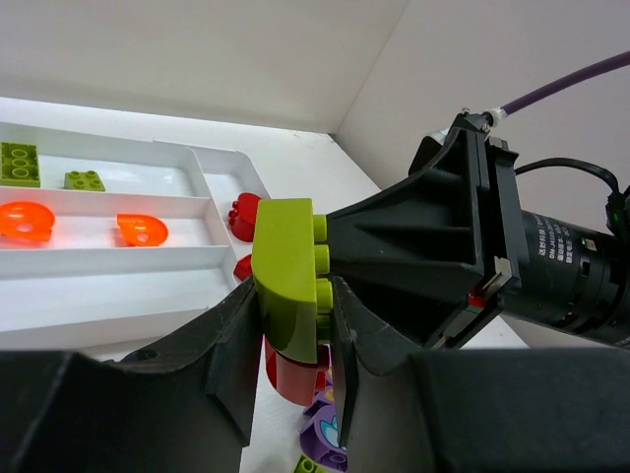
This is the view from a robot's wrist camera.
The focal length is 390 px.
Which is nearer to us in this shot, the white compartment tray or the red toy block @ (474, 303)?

The red toy block

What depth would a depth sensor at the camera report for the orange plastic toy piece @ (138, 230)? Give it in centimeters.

39.6 cm

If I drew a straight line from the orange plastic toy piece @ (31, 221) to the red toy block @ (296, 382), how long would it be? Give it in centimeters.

33.7 cm

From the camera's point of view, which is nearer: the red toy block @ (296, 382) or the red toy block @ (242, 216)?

The red toy block @ (296, 382)

